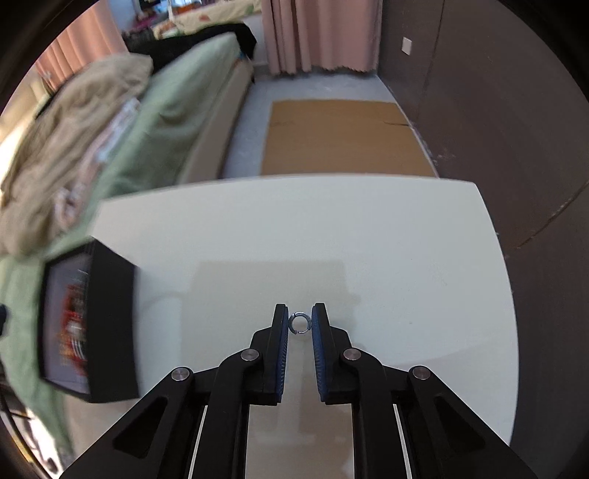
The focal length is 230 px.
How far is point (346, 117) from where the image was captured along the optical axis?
2.968 ft

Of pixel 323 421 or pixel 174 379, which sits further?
pixel 323 421

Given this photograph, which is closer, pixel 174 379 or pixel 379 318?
pixel 174 379

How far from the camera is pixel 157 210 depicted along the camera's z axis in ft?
0.626

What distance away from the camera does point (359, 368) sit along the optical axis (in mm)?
69

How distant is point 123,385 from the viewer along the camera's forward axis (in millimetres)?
106

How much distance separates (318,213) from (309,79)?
4.682 feet

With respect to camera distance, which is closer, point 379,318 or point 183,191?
point 379,318

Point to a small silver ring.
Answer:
(300, 322)

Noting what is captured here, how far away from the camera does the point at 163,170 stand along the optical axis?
0.376m

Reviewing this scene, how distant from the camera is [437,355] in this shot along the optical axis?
0.120 m

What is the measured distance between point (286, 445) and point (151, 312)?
0.462 feet

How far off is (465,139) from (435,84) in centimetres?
29.5

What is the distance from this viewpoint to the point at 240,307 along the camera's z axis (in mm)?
148

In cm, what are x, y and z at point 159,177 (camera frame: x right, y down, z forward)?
(-26.8, -14.8, 36.3)

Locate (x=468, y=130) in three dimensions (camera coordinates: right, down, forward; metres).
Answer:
(0.538, -0.384, 0.481)

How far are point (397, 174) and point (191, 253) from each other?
0.786m

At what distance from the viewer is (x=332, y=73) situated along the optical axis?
115.0cm

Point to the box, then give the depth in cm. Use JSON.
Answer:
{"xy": [110, 324], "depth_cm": 11.5}
